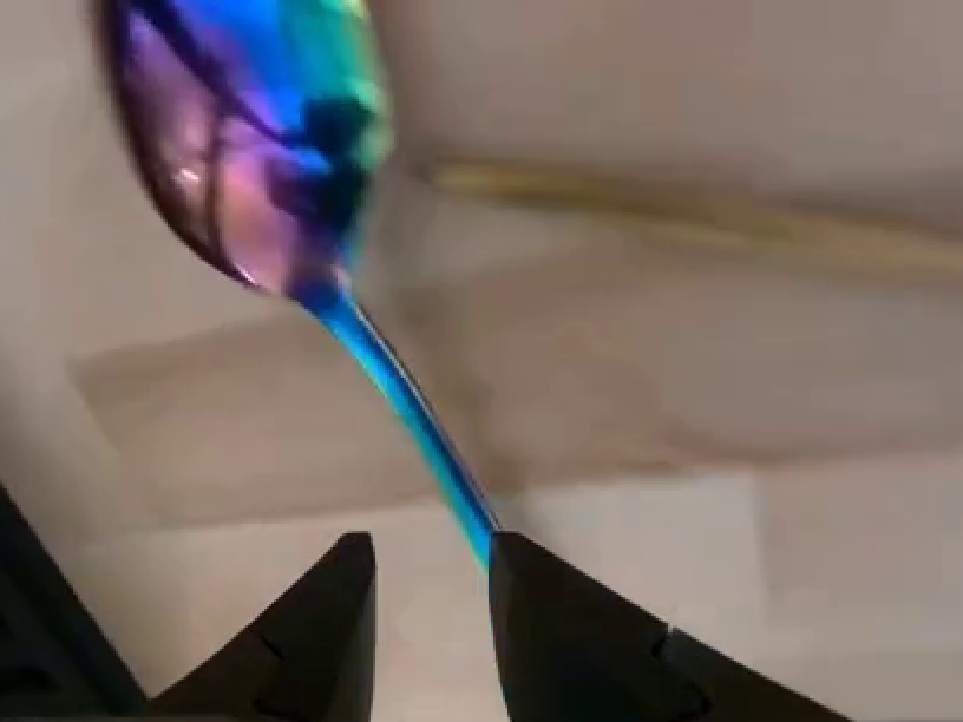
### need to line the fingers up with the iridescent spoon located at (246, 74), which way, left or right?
left

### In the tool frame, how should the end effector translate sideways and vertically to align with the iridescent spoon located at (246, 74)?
left by 0.029 m and up by 0.065 m

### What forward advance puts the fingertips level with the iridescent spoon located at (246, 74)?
approx. 0.025 m

